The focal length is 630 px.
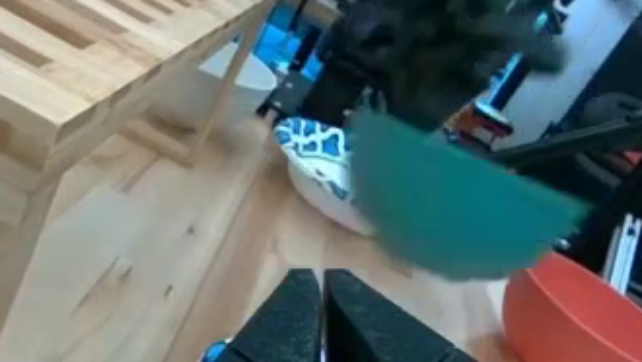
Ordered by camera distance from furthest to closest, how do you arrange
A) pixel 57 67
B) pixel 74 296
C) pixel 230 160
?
1. pixel 230 160
2. pixel 74 296
3. pixel 57 67

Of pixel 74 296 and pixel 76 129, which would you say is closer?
pixel 76 129

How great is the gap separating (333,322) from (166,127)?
0.52 metres

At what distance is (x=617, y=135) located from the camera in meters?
0.79

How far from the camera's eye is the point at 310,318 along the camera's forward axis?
8.3 cm

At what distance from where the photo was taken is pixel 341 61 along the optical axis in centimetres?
72.7

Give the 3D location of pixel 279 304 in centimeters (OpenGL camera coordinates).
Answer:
(-0.6, -1.7, -8.9)

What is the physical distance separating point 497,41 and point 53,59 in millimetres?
360

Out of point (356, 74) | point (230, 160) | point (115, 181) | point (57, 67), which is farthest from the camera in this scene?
point (356, 74)

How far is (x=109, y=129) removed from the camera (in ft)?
0.54

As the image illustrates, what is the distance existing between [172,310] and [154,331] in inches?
0.99

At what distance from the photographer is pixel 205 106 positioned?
58.5cm

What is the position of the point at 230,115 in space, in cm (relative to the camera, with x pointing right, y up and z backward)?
(-10.0, 7.1, -68.1)

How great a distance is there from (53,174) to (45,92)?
0.02 meters

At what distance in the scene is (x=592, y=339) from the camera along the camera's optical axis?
1.586 ft

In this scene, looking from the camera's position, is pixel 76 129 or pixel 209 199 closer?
pixel 76 129

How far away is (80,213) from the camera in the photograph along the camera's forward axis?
1.318 ft

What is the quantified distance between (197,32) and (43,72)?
0.358 ft

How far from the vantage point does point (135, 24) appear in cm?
20.6

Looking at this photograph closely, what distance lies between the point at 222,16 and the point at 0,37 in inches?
6.04

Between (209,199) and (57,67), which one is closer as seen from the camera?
(57,67)

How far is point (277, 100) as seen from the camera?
815 mm

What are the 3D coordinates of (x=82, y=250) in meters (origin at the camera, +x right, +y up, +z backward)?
(-0.145, -0.042, -0.370)
